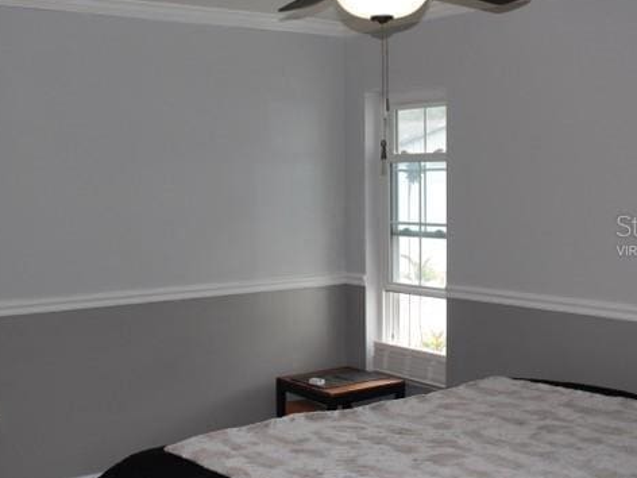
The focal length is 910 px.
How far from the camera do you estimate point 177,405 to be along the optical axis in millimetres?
4922

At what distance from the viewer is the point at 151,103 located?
4783 mm

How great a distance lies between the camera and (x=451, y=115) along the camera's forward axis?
15.7 ft

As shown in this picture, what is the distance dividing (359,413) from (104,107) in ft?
6.95

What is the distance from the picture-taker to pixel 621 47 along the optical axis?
399 cm

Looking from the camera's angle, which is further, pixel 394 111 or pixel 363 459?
pixel 394 111

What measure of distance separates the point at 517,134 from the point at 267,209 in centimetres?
151

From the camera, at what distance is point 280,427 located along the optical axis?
338 cm

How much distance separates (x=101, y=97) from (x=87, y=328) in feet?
3.85

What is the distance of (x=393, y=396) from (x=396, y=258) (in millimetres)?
807

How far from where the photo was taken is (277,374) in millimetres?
5260

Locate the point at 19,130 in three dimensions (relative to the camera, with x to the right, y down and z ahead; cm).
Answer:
(-144, -52, 441)

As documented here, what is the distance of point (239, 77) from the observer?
508cm

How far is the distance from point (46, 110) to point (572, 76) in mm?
2520

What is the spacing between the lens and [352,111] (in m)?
5.44

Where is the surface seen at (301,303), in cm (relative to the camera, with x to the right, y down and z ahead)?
(-10, 38, 536)

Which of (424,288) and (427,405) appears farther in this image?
(424,288)

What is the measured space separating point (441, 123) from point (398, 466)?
2519 mm

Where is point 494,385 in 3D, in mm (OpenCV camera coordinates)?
(776, 645, 4029)

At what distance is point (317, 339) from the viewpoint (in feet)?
17.8

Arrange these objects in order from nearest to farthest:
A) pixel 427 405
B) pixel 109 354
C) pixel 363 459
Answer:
pixel 363 459 → pixel 427 405 → pixel 109 354

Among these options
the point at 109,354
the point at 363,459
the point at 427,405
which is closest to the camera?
the point at 363,459
